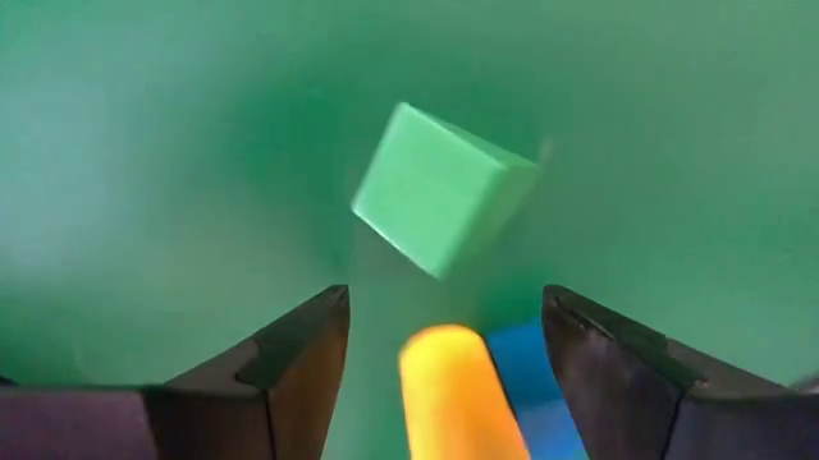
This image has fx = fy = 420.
1. In the robot's wrist image, does the tool tip move up or down to aim at the blue block at pixel (516, 344)? Reply in plain English.
For the fingers to point right at the blue block at pixel (516, 344), the wrist-cam view says move down.
2. I need to center on the blue block at pixel (516, 344). Shift left or right? Reply in plain English.
The side of the gripper that the blue block at pixel (516, 344) is on is the right.
3. Can you tell me the distance from the gripper's fingers to the yellow wedge block at pixel (462, 426)? Reply in plain English.
The gap from the gripper tips to the yellow wedge block at pixel (462, 426) is around 1 inch.
